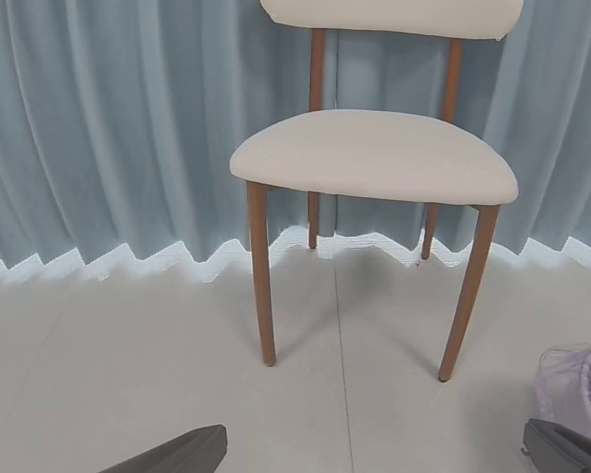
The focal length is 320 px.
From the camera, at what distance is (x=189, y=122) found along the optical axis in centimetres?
74.5

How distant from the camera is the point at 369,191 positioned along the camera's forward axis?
1.237 feet

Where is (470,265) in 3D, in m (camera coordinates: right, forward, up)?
(0.263, 0.438, -0.041)

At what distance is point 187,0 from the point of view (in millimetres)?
606

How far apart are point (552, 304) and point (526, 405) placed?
0.371m

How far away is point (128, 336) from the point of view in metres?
0.754

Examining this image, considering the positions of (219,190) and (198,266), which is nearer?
(219,190)

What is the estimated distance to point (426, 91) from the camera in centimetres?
67.7

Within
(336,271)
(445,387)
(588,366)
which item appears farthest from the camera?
(336,271)

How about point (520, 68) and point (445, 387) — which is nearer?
point (445, 387)

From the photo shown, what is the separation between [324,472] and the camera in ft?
1.520

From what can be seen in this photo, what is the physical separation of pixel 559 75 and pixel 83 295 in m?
1.421

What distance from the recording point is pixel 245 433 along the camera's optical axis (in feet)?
1.771

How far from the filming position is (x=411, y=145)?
0.455 metres

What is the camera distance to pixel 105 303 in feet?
2.812

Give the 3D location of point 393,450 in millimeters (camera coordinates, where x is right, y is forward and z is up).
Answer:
(161, 477, -382)

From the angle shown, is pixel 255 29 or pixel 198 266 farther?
pixel 198 266

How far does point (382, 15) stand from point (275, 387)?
2.580ft

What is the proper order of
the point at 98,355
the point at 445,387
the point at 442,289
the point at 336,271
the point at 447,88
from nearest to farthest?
1. the point at 445,387
2. the point at 447,88
3. the point at 98,355
4. the point at 442,289
5. the point at 336,271

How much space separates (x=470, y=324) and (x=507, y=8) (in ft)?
2.281

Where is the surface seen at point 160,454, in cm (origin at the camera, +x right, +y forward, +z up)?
(-3.9, 7.4, -5.7)

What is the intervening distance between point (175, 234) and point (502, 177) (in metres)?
0.878

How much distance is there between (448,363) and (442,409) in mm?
97
